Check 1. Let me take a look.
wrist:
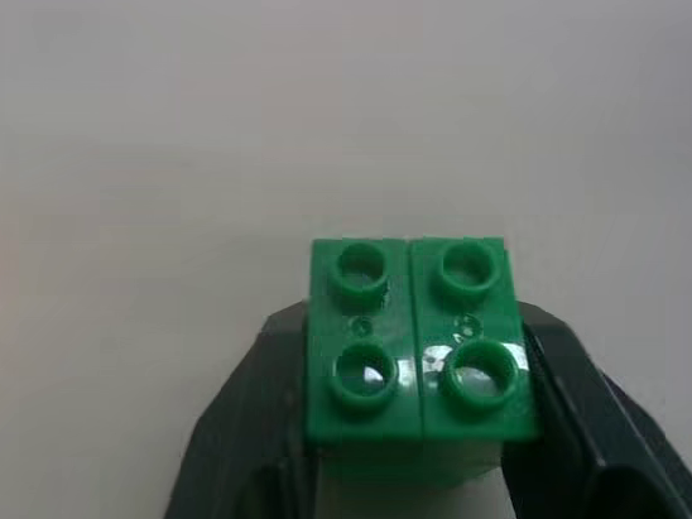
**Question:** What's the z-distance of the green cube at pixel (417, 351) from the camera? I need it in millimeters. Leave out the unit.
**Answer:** 73

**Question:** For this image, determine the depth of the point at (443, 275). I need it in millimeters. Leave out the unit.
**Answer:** 75

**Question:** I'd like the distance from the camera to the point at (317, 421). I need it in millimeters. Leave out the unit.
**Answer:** 68

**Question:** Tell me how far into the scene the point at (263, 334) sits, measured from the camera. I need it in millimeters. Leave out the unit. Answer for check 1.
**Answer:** 79

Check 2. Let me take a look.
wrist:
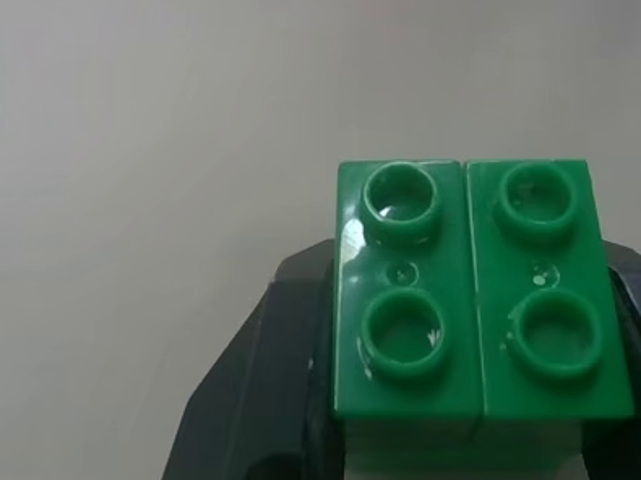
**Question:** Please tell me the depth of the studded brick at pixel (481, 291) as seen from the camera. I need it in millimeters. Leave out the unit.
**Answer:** 72

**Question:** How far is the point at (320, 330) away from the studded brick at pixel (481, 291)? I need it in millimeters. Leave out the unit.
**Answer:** 19

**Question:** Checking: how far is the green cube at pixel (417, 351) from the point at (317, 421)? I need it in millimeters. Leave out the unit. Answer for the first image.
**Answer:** 18

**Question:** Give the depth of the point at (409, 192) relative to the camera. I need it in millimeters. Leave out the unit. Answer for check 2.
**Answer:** 81

